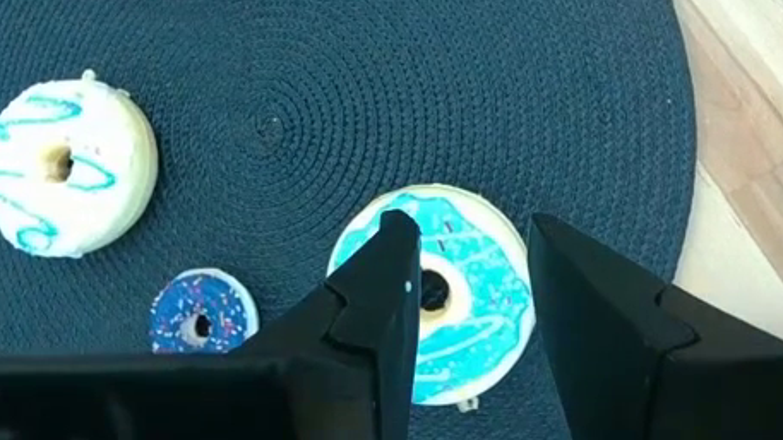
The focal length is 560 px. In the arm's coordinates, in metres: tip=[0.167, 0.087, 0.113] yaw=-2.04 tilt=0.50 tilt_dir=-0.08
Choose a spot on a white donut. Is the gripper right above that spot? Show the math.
White donut: at (52, 161)
Spot straight below the gripper: (504, 214)
Error right in the picture ≈ -0.205 m
Error up in the picture ≈ 0.023 m
Picture right, in the arm's axes = (cos(yaw), sin(yaw)) = (cos(-2.04), sin(-2.04)) = (-0.452, -0.892)
Picture up, in the arm's axes = (-sin(yaw), cos(yaw)) = (0.892, -0.452)
Move = error right × picture right + error up × picture up = -0.205 × (-0.452, -0.892) + 0.023 × (0.892, -0.452) = (0.113, 0.172) m
Goal = tip + move = (0.167, 0.087) + (0.113, 0.172) = (0.280, 0.259) m
Length of the move = √(0.113² + 0.172²) = 0.206 m
Lined up (within 0.02 m)? 0.206 ≥ 0.02, so no
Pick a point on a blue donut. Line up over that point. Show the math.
Blue donut: at (461, 324)
Spot straight below the gripper: (504, 214)
Error right in the picture ≈ -0.015 m
Error up in the picture ≈ -0.040 m
Picture right, in the arm's axes = (cos(yaw), sin(yaw)) = (cos(-2.04), sin(-2.04)) = (-0.452, -0.892)
Picture up, in the arm's axes = (-sin(yaw), cos(yaw)) = (0.892, -0.452)
Move = error right × picture right + error up × picture up = -0.015 × (-0.452, -0.892) + (-0.040) × (0.892, -0.452) = (-0.029, 0.031) m
Goal = tip + move = (0.167, 0.087) + (-0.029, 0.031) = (0.138, 0.118) m
Length of the move = √((-0.029)² + 0.031²) = 0.042 m
Lined up before the move (within 0.02 m)? 0.042 ≥ 0.02, so no
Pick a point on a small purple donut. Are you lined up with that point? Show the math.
Small purple donut: at (197, 312)
Spot straight below the gripper: (504, 214)
Error right in the picture ≈ -0.133 m
Error up in the picture ≈ -0.044 m
Picture right, in the arm's axes = (cos(yaw), sin(yaw)) = (cos(-2.04), sin(-2.04)) = (-0.452, -0.892)
Picture up, in the arm's axes = (-sin(yaw), cos(yaw)) = (0.892, -0.452)
Move = error right × picture right + error up × picture up = -0.133 × (-0.452, -0.892) + (-0.044) × (0.892, -0.452) = (0.021, 0.139) m
Goal = tip + move = (0.167, 0.087) + (0.021, 0.139) = (0.188, 0.226) m
Length of the move = √(0.021² + 0.139²) = 0.141 m
Lined up (within 0.02 m)? 0.141 ≥ 0.02, so no
